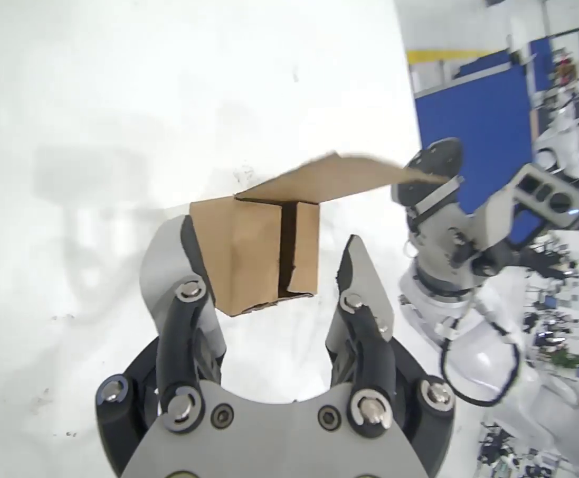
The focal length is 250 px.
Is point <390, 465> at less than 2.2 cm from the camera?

No.

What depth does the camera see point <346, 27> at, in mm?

Depth: 341 mm.

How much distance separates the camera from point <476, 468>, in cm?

It's roughly 438.1 cm from the lens.

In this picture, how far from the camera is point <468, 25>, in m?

Maybe 2.741 m.

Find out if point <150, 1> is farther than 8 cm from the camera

Yes.

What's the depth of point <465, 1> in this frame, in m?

The depth is 2.671 m.

